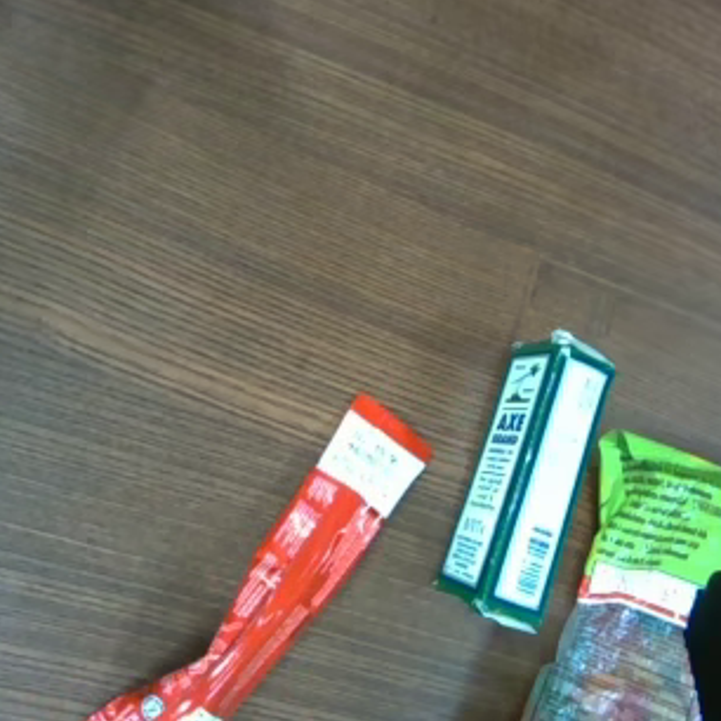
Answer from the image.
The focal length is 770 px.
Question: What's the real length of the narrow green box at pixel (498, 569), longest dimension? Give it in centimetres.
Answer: 9.7 cm

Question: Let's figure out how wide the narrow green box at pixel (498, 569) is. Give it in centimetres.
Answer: 3.6 cm

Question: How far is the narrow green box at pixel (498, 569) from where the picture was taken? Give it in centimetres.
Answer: 25.3 cm

